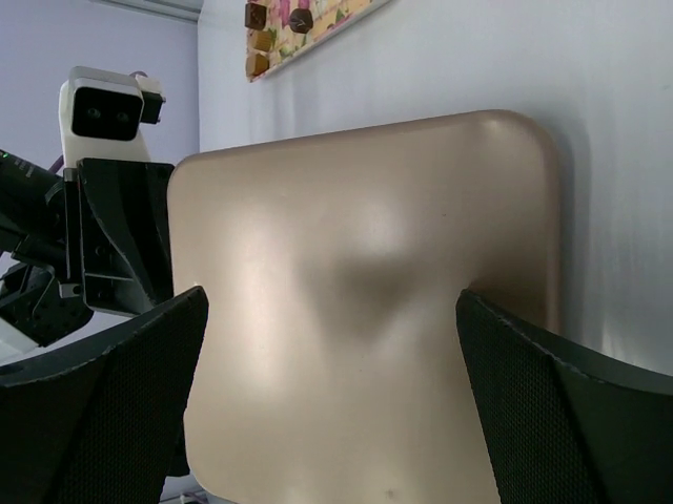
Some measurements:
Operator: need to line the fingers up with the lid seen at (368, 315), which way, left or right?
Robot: right
